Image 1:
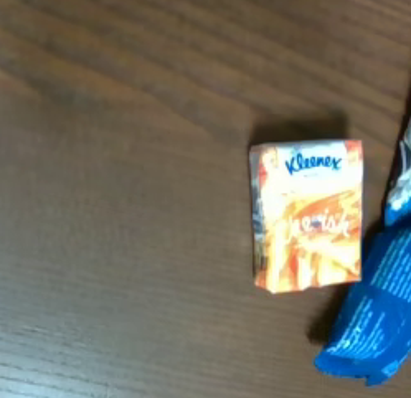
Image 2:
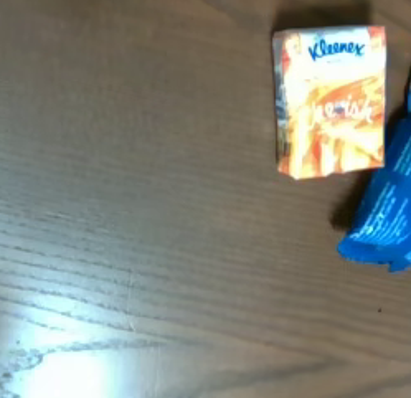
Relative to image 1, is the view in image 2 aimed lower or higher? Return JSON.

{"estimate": "lower"}

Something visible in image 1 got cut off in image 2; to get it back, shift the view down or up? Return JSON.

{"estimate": "up"}

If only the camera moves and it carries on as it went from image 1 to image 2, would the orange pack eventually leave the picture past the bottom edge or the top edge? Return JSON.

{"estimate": "the top edge"}

